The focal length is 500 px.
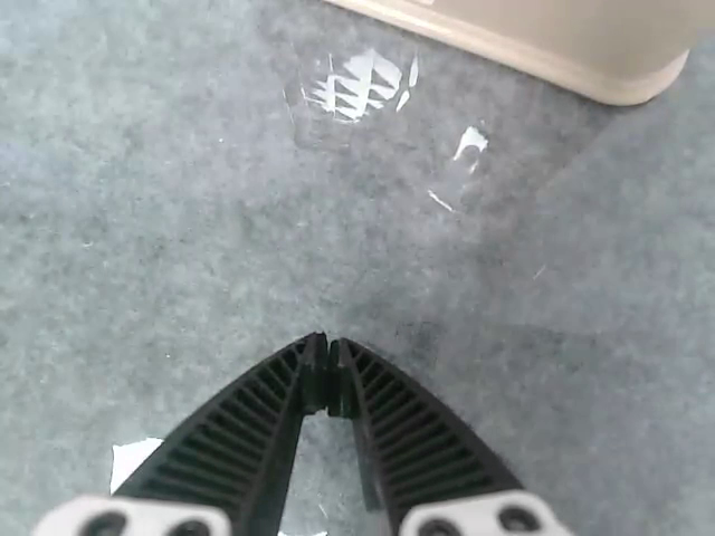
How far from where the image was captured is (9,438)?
14.2 cm

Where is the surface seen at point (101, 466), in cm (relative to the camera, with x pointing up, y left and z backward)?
(-5.5, 7.4, -14.0)

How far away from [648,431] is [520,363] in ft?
0.13

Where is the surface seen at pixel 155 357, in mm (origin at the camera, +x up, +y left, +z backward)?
(-26, 61, -145)

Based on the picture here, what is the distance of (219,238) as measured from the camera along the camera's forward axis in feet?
0.49

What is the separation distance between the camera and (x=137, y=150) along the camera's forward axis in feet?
0.51

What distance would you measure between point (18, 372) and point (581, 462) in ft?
0.53

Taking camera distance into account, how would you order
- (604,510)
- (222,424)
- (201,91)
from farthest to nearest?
(201,91)
(604,510)
(222,424)

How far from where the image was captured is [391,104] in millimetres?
156

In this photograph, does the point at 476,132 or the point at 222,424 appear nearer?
the point at 222,424

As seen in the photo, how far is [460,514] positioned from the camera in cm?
7.3

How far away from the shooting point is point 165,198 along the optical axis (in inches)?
5.99

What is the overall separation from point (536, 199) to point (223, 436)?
0.11m

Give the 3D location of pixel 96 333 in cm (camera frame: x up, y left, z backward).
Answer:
(-1.9, 7.8, -14.6)

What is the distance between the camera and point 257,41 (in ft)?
0.52

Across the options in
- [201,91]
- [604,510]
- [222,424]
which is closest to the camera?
[222,424]

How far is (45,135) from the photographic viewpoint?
155mm

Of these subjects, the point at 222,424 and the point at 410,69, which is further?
the point at 410,69

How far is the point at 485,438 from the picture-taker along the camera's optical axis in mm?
141

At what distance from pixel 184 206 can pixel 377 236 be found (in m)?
0.06

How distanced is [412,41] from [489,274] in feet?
0.25

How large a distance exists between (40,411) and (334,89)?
0.13 metres

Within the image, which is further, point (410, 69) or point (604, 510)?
point (410, 69)
